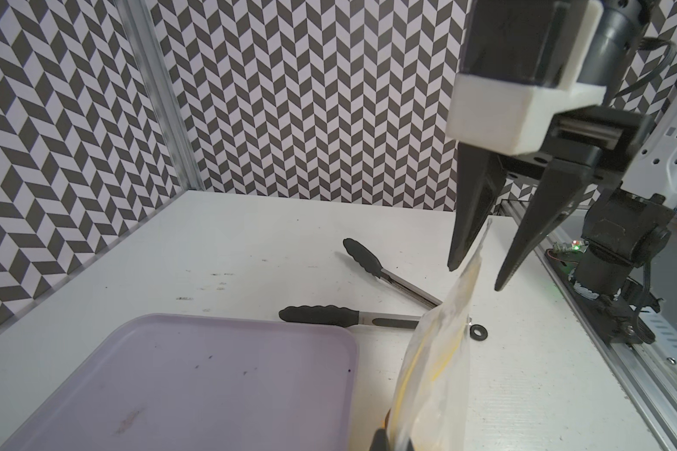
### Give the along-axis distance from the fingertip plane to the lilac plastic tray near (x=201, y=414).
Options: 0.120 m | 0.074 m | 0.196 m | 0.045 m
0.120 m

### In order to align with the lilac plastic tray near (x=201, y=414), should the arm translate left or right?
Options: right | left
left

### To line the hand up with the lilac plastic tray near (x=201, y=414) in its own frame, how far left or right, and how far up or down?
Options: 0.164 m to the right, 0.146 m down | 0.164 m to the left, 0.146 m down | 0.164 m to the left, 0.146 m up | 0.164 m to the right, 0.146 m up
0.164 m to the left, 0.146 m down

